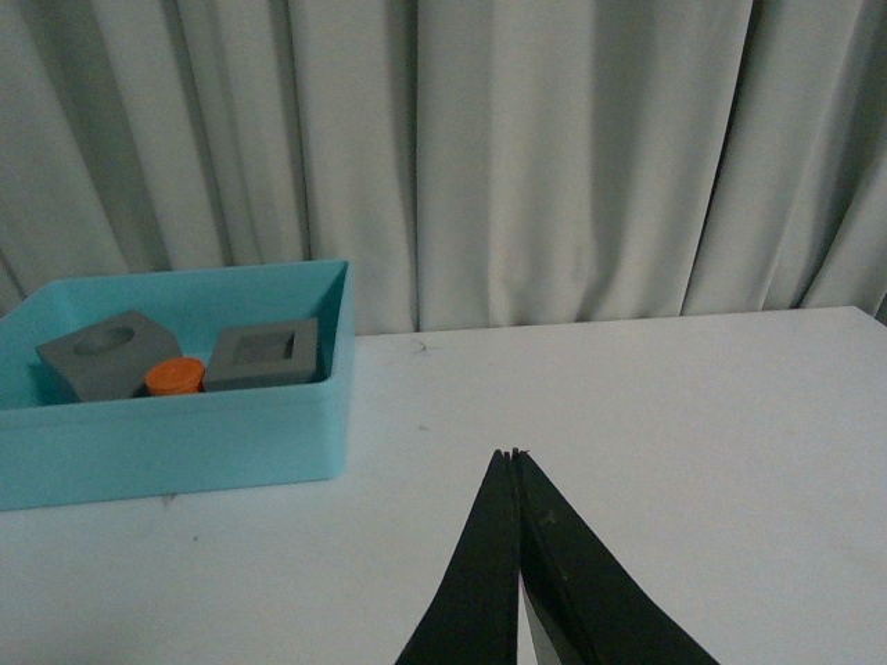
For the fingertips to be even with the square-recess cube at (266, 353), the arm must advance 33.3 centimetres.
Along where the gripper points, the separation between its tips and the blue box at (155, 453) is 24.2 centimetres.
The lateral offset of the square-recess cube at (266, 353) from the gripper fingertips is 16.3 centimetres to the left.
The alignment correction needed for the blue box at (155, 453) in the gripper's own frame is 22.9 centimetres to the left and 21.6 centimetres down.
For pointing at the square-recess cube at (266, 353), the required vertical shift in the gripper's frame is down.
